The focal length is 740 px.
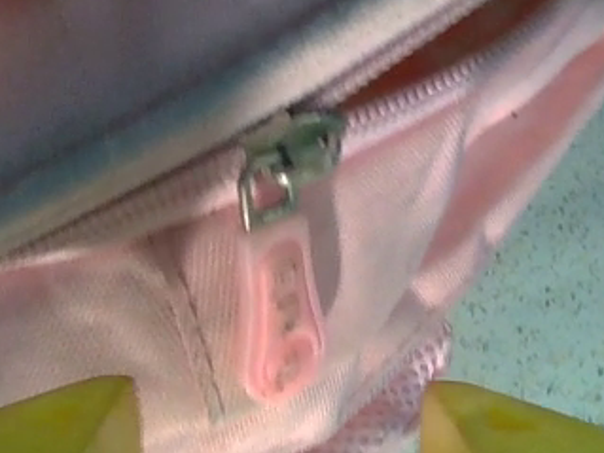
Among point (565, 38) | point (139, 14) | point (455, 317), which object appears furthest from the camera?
point (455, 317)

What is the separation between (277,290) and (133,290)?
22 mm

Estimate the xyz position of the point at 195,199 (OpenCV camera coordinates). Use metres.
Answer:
(-0.014, -0.004, 0.096)

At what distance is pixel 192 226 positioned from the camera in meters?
0.102

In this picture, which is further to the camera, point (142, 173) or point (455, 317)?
point (455, 317)

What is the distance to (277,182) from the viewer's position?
3.63 inches

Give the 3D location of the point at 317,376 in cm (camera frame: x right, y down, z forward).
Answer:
(0.2, 2.3, 12.0)

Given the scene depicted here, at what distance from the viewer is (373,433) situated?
16.6cm

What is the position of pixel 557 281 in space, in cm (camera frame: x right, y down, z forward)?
(10.1, 2.1, 30.1)

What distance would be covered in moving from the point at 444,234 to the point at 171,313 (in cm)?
5.8

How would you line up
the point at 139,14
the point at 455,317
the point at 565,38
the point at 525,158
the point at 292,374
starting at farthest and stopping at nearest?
the point at 455,317 > the point at 525,158 > the point at 565,38 > the point at 292,374 > the point at 139,14

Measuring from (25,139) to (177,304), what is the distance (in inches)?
1.32

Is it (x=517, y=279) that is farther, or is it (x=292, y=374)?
(x=517, y=279)

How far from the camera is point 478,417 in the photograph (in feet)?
0.267

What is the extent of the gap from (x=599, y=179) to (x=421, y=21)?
25.2 cm

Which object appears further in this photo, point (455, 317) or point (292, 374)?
point (455, 317)

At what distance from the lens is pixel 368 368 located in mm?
137

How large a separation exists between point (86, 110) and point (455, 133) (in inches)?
2.26

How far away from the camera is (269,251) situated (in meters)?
0.099

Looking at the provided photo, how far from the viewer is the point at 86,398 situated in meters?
0.084

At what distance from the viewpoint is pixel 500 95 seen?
12.6cm

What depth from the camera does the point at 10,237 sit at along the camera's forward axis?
0.296 feet
